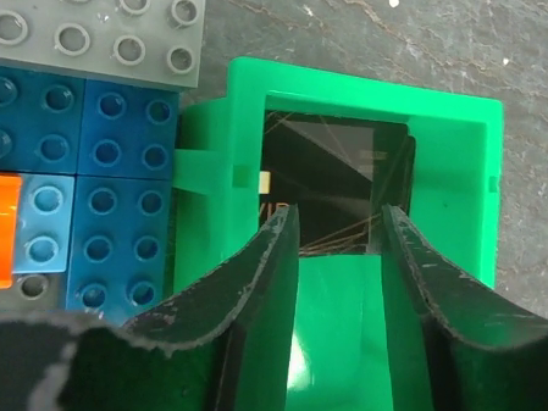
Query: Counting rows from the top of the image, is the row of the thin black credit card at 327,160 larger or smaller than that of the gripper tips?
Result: The row number is smaller for the thin black credit card at 327,160.
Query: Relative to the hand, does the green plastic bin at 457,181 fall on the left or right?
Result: Right!
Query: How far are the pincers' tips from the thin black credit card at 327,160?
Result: Close to 0.073 metres.
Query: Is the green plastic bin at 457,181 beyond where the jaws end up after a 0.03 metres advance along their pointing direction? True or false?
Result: True.
